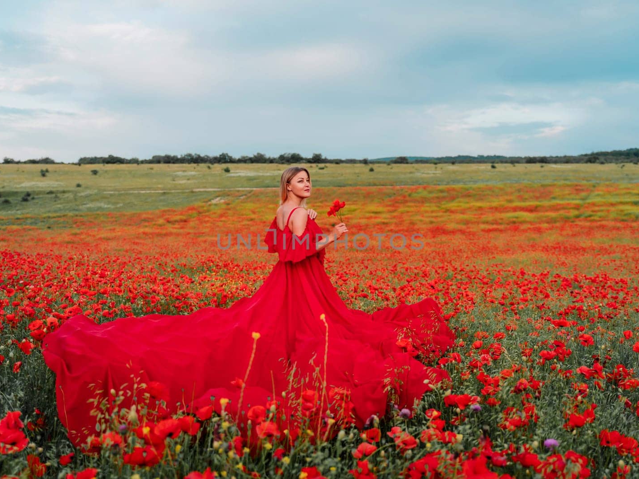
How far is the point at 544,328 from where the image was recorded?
586cm

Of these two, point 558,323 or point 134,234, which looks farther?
point 134,234

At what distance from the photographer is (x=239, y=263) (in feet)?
35.8

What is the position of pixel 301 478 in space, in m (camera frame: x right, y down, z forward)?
(-0.07, 0.91, 1.84)

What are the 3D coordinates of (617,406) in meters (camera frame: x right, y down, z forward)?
(2.07, 1.16, 3.34)

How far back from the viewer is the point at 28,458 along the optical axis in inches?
85.0

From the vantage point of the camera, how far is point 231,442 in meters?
1.93

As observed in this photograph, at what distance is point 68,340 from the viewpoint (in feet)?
12.1

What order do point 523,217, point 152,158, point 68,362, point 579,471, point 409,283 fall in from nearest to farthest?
1. point 579,471
2. point 68,362
3. point 409,283
4. point 523,217
5. point 152,158

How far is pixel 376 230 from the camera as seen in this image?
23520 mm

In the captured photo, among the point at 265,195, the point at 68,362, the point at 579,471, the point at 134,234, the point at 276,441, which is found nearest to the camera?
the point at 579,471

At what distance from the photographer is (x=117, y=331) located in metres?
4.33

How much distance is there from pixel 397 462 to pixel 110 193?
129 feet

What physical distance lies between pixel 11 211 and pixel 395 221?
2296cm

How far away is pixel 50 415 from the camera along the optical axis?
329 cm

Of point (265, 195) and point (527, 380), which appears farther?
point (265, 195)

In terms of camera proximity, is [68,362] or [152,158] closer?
[68,362]

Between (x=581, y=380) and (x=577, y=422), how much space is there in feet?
6.56

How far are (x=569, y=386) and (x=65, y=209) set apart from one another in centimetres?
3214

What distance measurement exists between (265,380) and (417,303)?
7.31 feet

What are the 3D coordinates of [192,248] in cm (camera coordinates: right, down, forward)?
(-404, 30, 1535)

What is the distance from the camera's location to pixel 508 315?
20.0 ft

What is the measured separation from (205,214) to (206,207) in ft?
7.40
